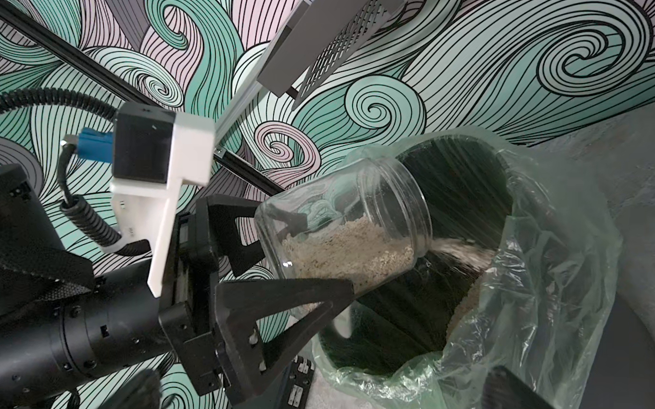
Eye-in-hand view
Input: Less than 0.84 m from the camera: is that where point column 628, row 180 is?
1: Yes
2: No
Output: 1
Input: If I drew a straight line from point column 550, row 340 to point column 628, row 180, how long would it be?
1: 1.29 m
2: 0.31 m
3: 0.63 m
Output: 2
Input: Tell me the distance from the camera to point column 548, row 378.
1: 0.20 m
2: 0.07 m
3: 0.35 m
4: 0.12 m
Output: 1
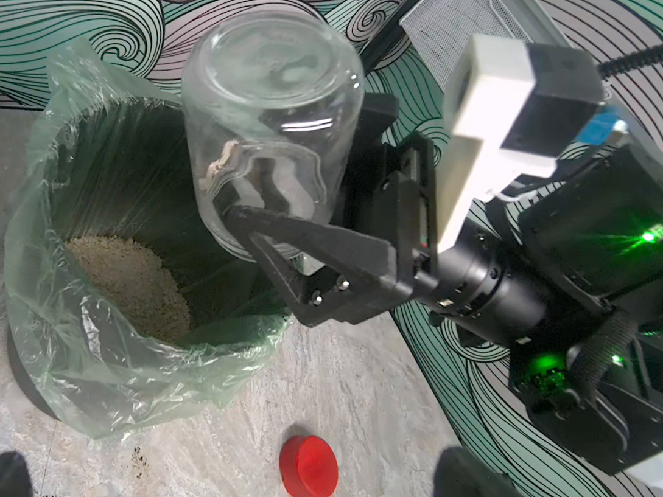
Input: Less than 0.3 m from the camera: is that where point column 233, row 303 is?
1: No
2: Yes
Output: 1
Input: If I drew a straight line from point column 648, row 204 to point column 352, row 31, how long would it be?
1: 0.38 m
2: 0.23 m
3: 1.12 m
4: 0.66 m
Output: 4
Input: Tell me the distance from the camera to point column 505, row 332.
1: 0.06 m
2: 0.27 m
3: 0.13 m
4: 0.03 m
Output: 2
